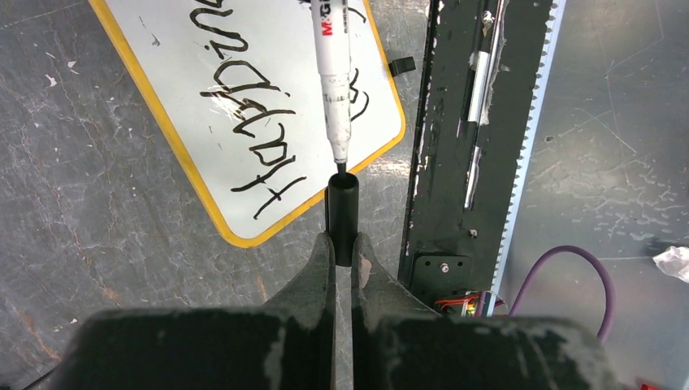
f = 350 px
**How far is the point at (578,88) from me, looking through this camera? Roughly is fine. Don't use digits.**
Thirty-seven centimetres

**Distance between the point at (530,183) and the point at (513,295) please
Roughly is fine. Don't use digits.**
Fifteen centimetres

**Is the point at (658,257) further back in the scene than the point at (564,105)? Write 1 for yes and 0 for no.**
1

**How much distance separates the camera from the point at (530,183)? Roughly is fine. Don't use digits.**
Forty centimetres

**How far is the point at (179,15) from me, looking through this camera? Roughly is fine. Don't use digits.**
Twenty centimetres

